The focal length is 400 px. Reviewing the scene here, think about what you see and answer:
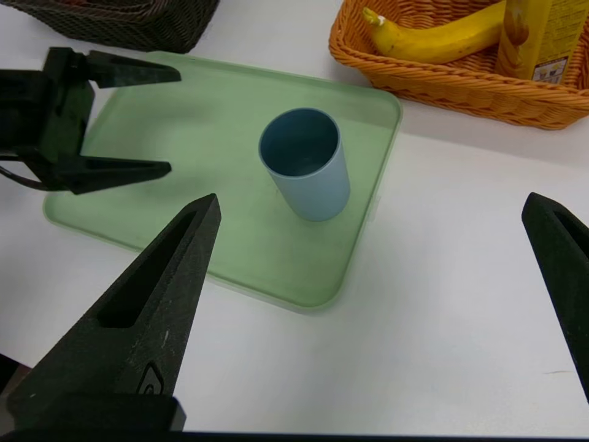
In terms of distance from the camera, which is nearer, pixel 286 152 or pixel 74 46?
pixel 286 152

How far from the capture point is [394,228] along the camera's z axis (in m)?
0.400

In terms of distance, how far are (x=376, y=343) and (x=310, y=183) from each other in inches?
6.26

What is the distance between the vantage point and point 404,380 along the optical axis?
341 mm

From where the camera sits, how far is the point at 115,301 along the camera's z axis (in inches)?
3.25

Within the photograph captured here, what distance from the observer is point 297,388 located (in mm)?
361

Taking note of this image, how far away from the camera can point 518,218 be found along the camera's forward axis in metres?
0.373

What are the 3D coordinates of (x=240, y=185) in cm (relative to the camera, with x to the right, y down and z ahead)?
(-5.9, -4.0, 46.1)

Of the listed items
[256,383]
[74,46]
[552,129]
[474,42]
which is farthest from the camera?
[74,46]

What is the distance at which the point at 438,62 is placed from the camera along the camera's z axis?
442 millimetres

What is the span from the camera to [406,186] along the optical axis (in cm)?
41.6

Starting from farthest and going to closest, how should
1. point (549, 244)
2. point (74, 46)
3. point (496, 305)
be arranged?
point (74, 46) > point (496, 305) > point (549, 244)

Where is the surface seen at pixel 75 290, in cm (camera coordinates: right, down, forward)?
(-23.7, 7.6, 45.8)

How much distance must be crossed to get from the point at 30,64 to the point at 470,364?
2.373ft

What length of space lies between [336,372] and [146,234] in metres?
0.259

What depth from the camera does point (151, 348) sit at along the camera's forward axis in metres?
0.078

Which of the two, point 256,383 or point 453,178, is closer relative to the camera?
point 256,383

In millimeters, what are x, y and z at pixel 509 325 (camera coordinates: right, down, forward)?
(193, 93, 337)

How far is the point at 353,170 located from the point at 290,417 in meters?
0.253

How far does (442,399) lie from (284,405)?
13.9cm

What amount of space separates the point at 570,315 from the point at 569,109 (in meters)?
0.346

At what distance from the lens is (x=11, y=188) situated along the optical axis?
21.35 inches
